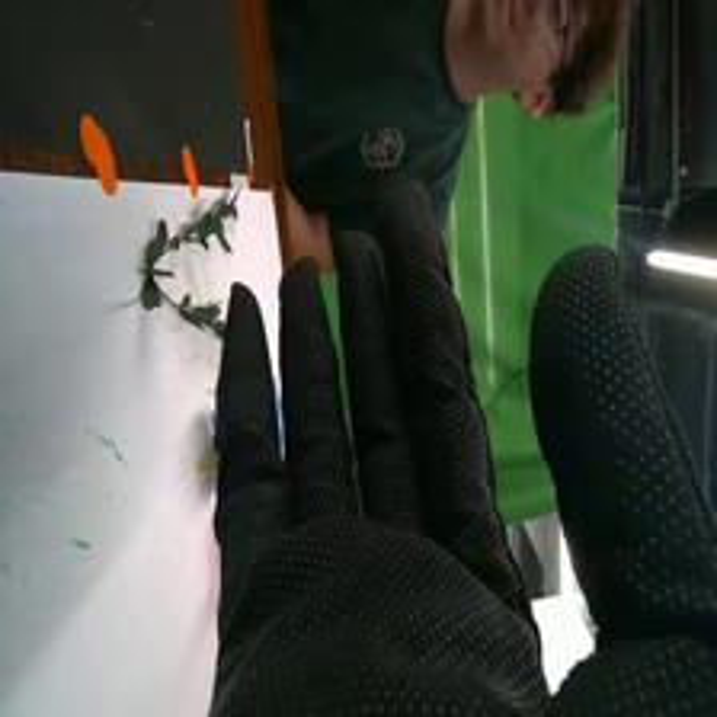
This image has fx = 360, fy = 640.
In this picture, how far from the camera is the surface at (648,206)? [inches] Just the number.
93.3

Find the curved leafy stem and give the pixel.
(158,257)

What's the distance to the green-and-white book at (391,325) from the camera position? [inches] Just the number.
no green-and-white book in view

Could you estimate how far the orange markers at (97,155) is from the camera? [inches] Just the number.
6.8

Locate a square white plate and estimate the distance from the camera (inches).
no square white plate in this image

